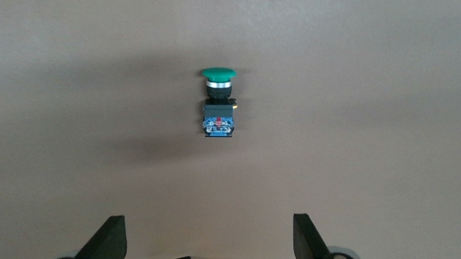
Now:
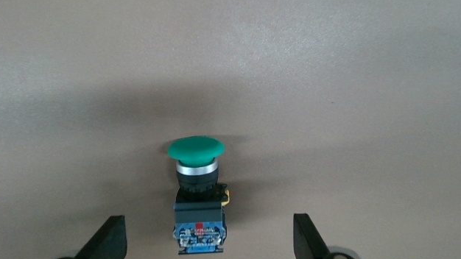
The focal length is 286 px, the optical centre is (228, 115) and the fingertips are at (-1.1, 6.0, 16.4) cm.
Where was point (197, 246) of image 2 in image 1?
[217, 132]
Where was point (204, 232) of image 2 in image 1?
[221, 124]
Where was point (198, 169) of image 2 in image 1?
[219, 84]
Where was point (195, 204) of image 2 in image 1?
[217, 106]
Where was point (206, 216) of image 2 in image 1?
[223, 113]
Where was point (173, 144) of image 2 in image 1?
[204, 70]
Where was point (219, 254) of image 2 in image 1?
[229, 138]
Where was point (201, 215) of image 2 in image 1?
[220, 113]
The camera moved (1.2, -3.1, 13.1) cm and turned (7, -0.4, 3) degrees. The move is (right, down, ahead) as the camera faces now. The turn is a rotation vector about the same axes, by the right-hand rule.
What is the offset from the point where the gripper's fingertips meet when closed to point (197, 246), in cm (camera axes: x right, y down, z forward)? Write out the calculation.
In image 1: (217, 132)
Lens distortion: small
With the camera's turn undone = (217, 132) rotated by (-7, 0.4, -3) degrees = (221, 168)
Shift in y = 168 - 246 = -78 px
Pixels from centre = 168 - 115 = 53 px
Depth = (focal length · move down - pixels from centre · move ahead) / shift = (286 · (-3.1) - 53 · 13.1) / (-78) = (-886.6 - 694.3) / (-78) = -1580.9 / (-78) = 20.3 cm
Right of the camera = (x - centre x) · depth / focal length = (197 - 228) · 20.3 / 286 = -2.2 cm
Down from the camera = (y - centre y) · depth / focal length = (246 - 115) · 20.3 / 286 = 9.3 cm
Offset = (right, down, depth) - fingertips = (-2.2, 9.3, 20.3) - (-1.1, 6.0, 16.4) = (-1.1, 3.3, 3.9) cm
Would closing now pinch that exact spot? no
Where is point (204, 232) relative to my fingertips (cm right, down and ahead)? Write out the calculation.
In image 1: (221, 124)
Lens distortion: small
With the camera's turn undone = (221, 124) rotated by (-7, 0.4, -3) degrees = (224, 160)
Shift in y = 160 - 232 = -72 px
Pixels from centre = 160 - 115 = 45 px
Depth = (focal length · move down - pixels from centre · move ahead) / shift = (286 · (-3.1) - 45 · 13.1) / (-72) = (-886.6 - 589.5) / (-72) = -1476.1 / (-72) = 20.5 cm
Right of the camera = (x - centre x) · depth / focal length = (204 - 228) · 20.5 / 286 = -1.7 cm
Down from the camera = (y - centre y) · depth / focal length = (232 - 115) · 20.5 / 286 = 8.4 cm
Offset = (right, down, depth) - fingertips = (-1.7, 8.4, 20.5) - (-1.1, 6.0, 16.4) = (-0.6, 2.4, 4.1) cm
Would closing now pinch that exact spot? no
